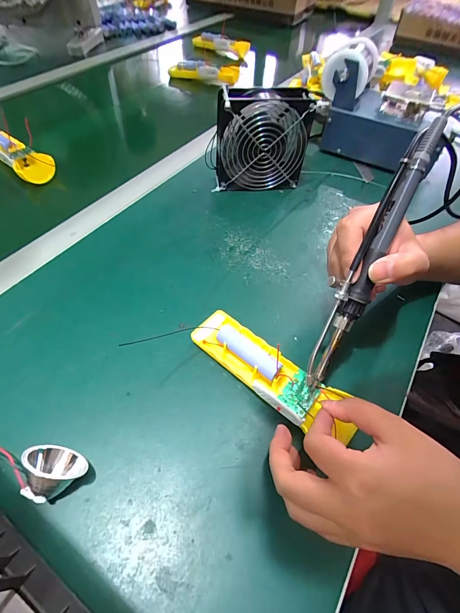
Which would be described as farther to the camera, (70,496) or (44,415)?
(44,415)

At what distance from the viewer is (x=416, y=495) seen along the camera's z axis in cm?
17.3

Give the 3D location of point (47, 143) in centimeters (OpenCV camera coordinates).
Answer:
(-60.2, -53.7, 103.3)

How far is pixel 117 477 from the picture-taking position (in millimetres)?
244

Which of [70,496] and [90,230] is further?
[90,230]

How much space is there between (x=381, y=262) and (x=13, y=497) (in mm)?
313

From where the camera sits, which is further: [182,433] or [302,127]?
[302,127]

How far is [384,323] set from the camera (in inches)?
12.97

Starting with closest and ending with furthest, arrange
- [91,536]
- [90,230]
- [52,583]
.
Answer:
[52,583] → [91,536] → [90,230]

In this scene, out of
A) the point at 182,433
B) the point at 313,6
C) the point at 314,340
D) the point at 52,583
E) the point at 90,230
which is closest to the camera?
the point at 52,583

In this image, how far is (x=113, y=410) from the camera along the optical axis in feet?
0.90

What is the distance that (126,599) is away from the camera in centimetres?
20.1

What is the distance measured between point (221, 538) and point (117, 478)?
3.53 inches

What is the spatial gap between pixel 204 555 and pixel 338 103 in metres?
0.57

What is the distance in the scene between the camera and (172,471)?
0.815 feet

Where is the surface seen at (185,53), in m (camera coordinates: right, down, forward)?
(-0.132, -0.746, 0.921)

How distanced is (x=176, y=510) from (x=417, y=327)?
0.938 feet

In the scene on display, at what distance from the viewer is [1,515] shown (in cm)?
21.7

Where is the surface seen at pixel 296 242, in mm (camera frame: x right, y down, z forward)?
(87, -84, 408)

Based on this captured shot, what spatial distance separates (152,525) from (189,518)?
2.7 centimetres

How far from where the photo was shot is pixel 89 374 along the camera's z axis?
0.29m

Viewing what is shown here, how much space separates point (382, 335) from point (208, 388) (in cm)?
18.7

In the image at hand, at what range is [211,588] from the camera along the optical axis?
0.682ft
